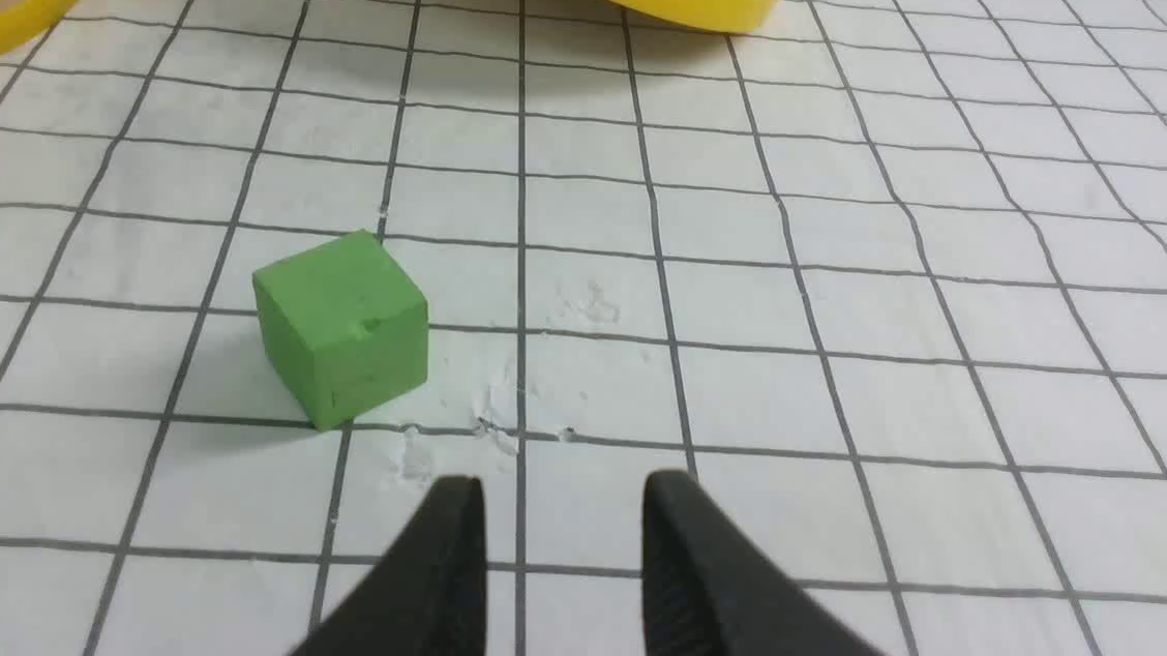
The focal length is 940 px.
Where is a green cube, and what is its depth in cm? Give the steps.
Position in the image: (341, 302)
Endpoints: (309, 251), (382, 401)
Span in the image = √((382 - 309)² + (401 - 251)²) = 167 px
Physical span ≈ 4.5 cm
Depth = focal length · physical span / span in the image = 940 · 4.5 / 167 = 25.3 cm
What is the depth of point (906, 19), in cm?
45.8
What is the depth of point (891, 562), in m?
0.242
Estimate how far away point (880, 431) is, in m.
0.273
